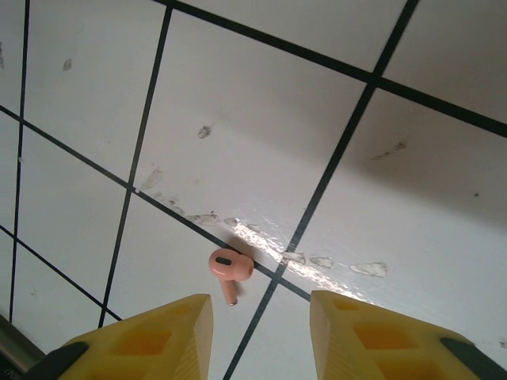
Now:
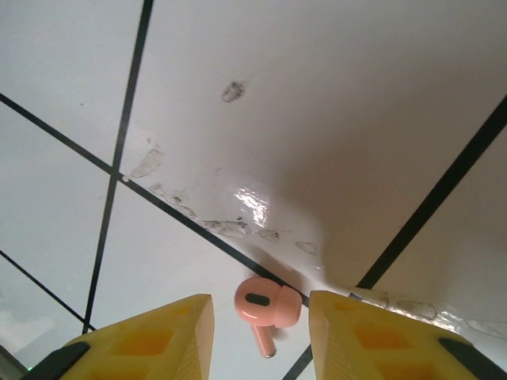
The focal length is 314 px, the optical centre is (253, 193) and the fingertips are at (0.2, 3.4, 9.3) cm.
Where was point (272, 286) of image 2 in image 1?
[233, 253]
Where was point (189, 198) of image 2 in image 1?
[180, 200]
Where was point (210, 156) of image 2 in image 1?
[192, 172]
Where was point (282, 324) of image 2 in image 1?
[239, 279]
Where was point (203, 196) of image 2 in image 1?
[189, 199]
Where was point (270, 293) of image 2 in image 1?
[232, 257]
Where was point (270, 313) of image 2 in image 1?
[231, 271]
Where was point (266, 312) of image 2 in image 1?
[229, 270]
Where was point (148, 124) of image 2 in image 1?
[153, 153]
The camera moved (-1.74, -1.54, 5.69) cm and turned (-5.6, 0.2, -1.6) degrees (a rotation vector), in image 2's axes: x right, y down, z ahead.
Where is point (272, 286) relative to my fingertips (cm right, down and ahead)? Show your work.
In image 1: (233, 253)
Lens distortion: small
With the camera's turn undone = (233, 253) rotated by (5.6, -0.2, 1.6) degrees = (231, 221)
Disparity in y = 221 - 286 = -65 px
Pixels from centre = 221 - 193 = 28 px
Depth = (focal length * move down - pixels from centre * move ahead) / disparity = (314 * (-1.54) - 28 * 5.69) / (-65) = (-483.56 - 159.32) / (-65) = -642.88 / (-65) = 9.9 cm
Right of the camera = (x - centre x) * depth / focal length = (272 - 253) * 9.9 / 314 = 0.6 cm
Down from the camera = (y - centre y) * depth / focal length = (286 - 193) * 9.9 / 314 = 2.9 cm
Offset = (right, down, depth) - fingertips = (0.6, 2.9, 9.9) - (0.2, 3.4, 9.3) = (0.4, -0.5, 0.6) cm
Is that point where the fingertips would close? maybe
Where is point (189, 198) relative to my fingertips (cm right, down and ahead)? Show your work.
In image 1: (180, 200)
Lens distortion: small
With the camera's turn undone = (180, 200) rotated by (5.6, -0.2, 1.6) degrees = (179, 167)
Disparity in y = 167 - 198 = -31 px
Pixels from centre = 167 - 193 = -26 px
Depth = (focal length * move down - pixels from centre * move ahead) / disparity = (314 * (-1.54) - (-26) * 5.69) / (-31) = (-483.56 - (-147.94)) / (-31) = -335.62 / (-31) = 10.8 cm
Right of the camera = (x - centre x) * depth / focal length = (189 - 253) * 10.8 / 314 = -2.2 cm
Down from the camera = (y - centre y) * depth / focal length = (198 - 193) * 10.8 / 314 = 0.2 cm
Offset = (right, down, depth) - fingertips = (-2.2, 0.2, 10.8) - (0.2, 3.4, 9.3) = (-2.4, -3.2, 1.5) cm
Is that point where the fingertips would close? no
